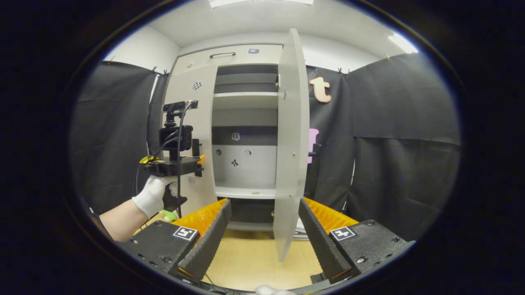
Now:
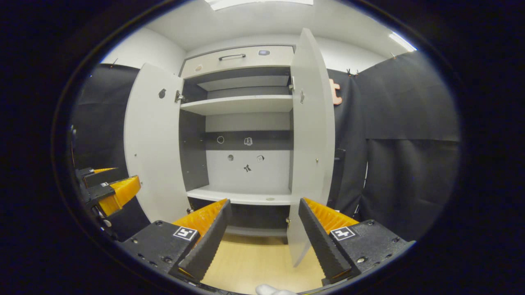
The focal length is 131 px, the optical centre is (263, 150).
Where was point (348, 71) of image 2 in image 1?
[339, 70]
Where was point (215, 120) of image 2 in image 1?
hidden
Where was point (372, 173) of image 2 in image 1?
[359, 171]
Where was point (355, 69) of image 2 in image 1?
[347, 68]
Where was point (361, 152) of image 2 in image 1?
[348, 147]
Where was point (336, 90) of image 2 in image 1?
[325, 88]
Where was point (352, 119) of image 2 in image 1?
[340, 116]
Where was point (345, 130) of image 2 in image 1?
[332, 126]
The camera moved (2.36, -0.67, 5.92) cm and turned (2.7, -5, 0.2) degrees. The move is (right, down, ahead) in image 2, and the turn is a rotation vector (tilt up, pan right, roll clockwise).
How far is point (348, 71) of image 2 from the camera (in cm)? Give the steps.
Same point in image 1: (339, 70)
Lens distortion: too large to triangulate
Depth ≈ 80.0 cm
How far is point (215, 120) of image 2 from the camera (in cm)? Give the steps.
Same point in image 1: hidden, so can't triangulate
Depth ≈ 69.6 cm
